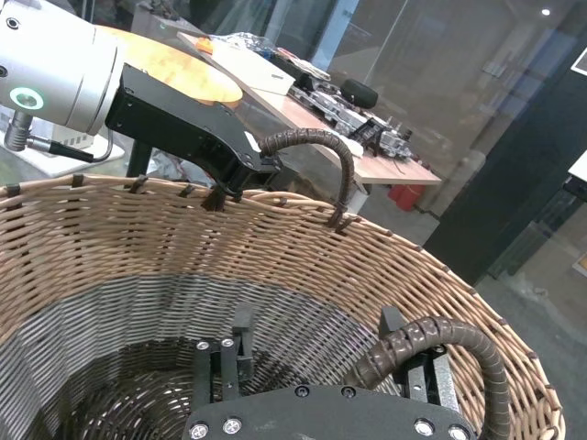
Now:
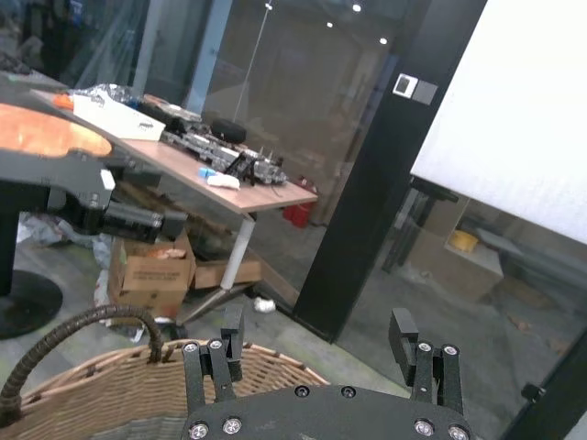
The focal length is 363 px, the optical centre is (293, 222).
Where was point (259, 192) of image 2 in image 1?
[380, 164]
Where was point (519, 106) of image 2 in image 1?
out of view
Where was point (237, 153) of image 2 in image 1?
[364, 119]
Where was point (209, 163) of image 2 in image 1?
[333, 125]
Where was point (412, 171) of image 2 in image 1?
[571, 170]
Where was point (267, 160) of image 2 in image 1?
[394, 132]
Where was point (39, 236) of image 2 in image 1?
[164, 171]
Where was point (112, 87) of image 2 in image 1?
[249, 36]
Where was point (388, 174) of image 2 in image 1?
[536, 169]
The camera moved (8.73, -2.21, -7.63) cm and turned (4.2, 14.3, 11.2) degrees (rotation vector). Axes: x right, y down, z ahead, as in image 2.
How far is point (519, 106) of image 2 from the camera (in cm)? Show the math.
Match in image 1: out of view, so can't triangulate
Depth ≈ 141.9 cm
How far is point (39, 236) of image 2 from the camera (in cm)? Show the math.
Match in image 1: (164, 171)
Lens distortion: small
Corrected for the turn = (164, 171) rotated by (-4.2, -14.3, -11.2) degrees = (45, 232)
Parallax in x = 45 - 39 = 6 px, too small to triangulate
Depth ≈ 185.0 cm
